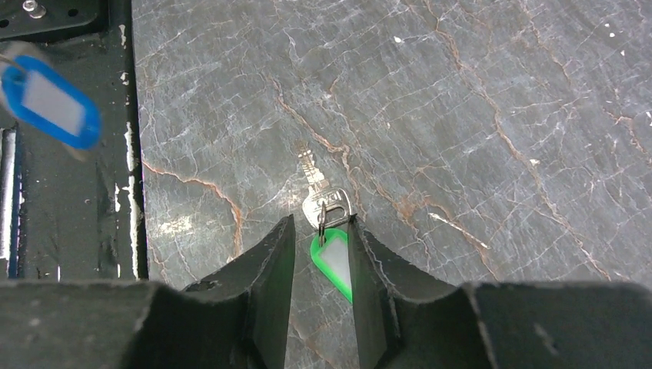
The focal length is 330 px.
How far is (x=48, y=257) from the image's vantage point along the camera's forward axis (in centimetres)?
16.7

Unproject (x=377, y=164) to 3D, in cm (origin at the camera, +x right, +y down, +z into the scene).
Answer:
(2.9, -1.2, 18.1)

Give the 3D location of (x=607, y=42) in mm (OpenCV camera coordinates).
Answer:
(173, -87, 202)

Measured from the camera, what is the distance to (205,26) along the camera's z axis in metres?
0.207

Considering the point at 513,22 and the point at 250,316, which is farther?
the point at 513,22

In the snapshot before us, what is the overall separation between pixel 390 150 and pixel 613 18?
0.554ft

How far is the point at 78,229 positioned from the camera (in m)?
0.171

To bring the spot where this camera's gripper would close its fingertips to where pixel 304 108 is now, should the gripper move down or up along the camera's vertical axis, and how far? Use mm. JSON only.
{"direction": "up", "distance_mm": 61}

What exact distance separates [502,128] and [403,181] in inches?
2.59

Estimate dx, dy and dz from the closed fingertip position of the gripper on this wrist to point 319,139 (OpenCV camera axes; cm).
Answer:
(-0.1, -4.2, 3.6)

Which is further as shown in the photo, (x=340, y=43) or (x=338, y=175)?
(x=340, y=43)

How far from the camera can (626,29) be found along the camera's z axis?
204mm

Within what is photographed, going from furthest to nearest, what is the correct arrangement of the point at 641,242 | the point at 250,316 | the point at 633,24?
1. the point at 633,24
2. the point at 641,242
3. the point at 250,316

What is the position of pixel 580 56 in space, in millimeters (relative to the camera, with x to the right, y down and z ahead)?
(155, -78, 199)

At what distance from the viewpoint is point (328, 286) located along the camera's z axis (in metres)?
0.164

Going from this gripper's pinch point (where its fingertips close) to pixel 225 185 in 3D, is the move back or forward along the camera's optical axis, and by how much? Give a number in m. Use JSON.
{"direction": "forward", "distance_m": 0.029}

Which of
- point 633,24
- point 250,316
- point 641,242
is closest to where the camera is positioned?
point 250,316

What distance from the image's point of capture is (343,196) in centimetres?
17.6

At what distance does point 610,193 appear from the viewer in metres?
0.176

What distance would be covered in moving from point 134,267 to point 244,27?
0.153 metres

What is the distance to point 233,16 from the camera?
209 millimetres

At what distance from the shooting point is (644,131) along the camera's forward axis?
185mm

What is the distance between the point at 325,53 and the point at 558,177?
14.9 cm

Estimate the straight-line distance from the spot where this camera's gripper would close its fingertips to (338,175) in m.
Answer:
0.038

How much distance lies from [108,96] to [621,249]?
0.291m

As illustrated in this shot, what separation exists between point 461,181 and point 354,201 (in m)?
0.059

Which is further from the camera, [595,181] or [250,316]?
[595,181]
